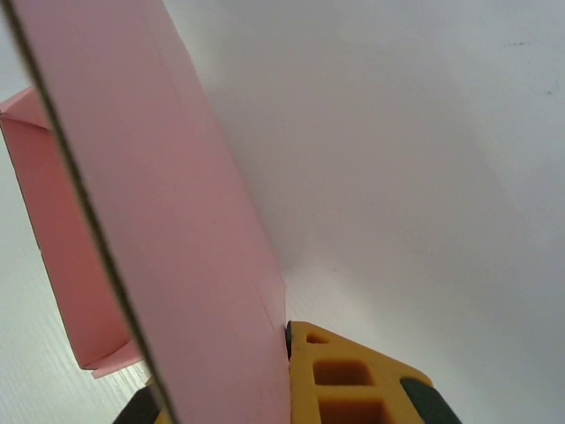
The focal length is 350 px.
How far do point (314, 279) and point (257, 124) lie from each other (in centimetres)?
11.0

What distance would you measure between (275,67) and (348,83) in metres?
0.05

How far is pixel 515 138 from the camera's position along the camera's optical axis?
22.5cm

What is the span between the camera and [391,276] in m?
0.21

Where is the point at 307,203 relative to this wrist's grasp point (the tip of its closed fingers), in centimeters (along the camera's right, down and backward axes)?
(1.4, -4.1, -13.0)

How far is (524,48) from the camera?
0.777 feet

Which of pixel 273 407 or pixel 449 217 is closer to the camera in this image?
pixel 273 407

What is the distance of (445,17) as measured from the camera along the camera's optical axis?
0.802 ft

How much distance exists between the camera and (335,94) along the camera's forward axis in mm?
238

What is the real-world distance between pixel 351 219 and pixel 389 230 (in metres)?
0.03

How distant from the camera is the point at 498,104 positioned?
0.755 ft

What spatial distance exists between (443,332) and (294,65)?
0.20 m

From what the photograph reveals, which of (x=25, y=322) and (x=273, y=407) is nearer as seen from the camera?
(x=273, y=407)

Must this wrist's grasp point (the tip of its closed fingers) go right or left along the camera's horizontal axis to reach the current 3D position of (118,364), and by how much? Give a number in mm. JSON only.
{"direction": "left", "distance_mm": 80}

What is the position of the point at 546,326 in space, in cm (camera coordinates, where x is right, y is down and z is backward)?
(15.6, 6.8, -20.2)

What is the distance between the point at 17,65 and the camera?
0.26m

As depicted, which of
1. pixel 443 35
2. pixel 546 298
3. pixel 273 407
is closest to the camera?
pixel 273 407

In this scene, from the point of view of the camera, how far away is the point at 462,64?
23.7 centimetres

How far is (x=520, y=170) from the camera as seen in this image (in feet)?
0.72

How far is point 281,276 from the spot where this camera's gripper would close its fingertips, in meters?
0.12

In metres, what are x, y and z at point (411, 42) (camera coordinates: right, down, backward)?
(0.090, -0.119, -0.242)

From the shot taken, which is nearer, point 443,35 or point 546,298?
point 546,298

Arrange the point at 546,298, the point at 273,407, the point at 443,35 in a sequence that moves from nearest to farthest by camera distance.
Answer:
the point at 273,407, the point at 546,298, the point at 443,35

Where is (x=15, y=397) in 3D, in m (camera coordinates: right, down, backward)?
(-0.166, 0.114, -0.211)

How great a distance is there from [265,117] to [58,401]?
22.2 centimetres

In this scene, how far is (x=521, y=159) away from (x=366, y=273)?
12.6cm

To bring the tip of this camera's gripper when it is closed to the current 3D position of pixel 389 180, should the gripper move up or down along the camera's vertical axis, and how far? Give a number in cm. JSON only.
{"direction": "up", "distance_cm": 5.6}
